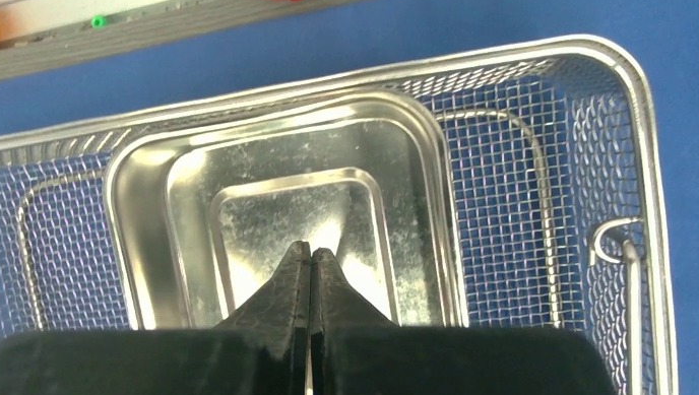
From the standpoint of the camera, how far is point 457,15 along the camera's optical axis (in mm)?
221

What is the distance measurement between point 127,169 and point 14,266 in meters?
0.132

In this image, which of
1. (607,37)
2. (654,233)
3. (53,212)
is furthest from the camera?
(53,212)

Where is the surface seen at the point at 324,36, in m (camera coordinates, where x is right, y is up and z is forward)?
(-0.013, 0.084, 0.229)

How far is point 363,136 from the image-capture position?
8.87 inches

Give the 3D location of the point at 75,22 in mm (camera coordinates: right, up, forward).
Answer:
(-174, 111, 267)

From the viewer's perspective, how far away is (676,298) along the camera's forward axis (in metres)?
0.223

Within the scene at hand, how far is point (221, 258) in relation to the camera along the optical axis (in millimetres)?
241

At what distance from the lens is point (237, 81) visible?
0.237 meters

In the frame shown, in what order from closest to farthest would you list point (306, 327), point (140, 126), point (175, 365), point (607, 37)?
point (175, 365)
point (306, 327)
point (140, 126)
point (607, 37)

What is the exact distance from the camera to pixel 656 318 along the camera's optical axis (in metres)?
0.160

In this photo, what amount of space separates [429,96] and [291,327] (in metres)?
0.171

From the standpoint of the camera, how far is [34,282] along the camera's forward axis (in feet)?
0.862

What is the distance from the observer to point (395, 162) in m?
0.225

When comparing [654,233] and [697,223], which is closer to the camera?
[654,233]

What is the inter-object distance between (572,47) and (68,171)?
26.5cm

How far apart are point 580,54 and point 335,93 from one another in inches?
3.40

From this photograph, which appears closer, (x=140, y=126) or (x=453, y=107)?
(x=140, y=126)

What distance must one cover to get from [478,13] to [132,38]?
0.189m

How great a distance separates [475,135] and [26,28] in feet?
0.941

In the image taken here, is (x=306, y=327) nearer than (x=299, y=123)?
Yes

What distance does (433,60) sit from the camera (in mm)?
160

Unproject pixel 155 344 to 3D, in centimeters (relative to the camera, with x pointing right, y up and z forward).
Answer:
(-1.5, -1.1, 3.2)
